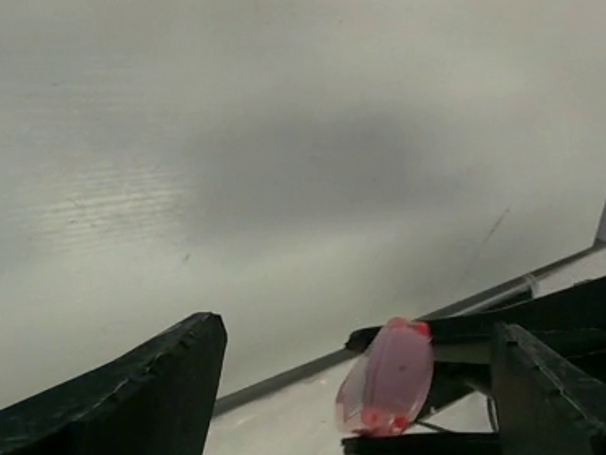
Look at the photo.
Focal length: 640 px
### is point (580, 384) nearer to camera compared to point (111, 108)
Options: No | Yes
Yes

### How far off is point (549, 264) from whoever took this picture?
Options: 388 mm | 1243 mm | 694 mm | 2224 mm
694 mm

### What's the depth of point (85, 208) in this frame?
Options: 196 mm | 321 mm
321 mm

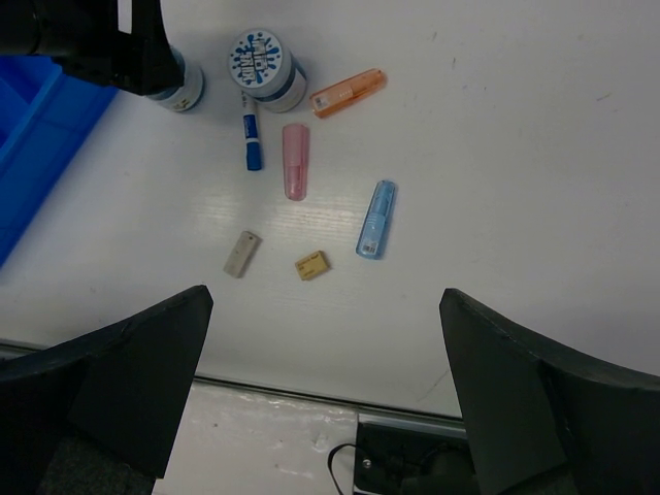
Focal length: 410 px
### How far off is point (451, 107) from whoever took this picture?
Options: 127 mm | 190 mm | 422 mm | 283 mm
422 mm

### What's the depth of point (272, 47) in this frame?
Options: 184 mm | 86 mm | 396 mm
396 mm

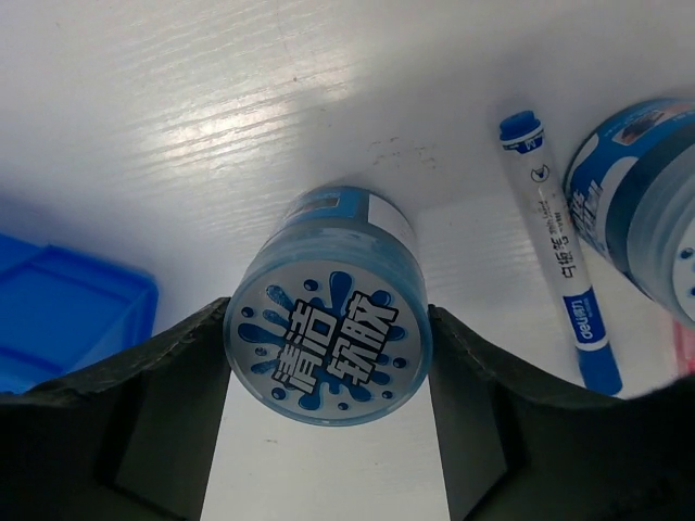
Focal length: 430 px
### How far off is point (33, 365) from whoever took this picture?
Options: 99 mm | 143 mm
143 mm

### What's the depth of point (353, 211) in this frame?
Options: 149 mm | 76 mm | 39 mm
149 mm

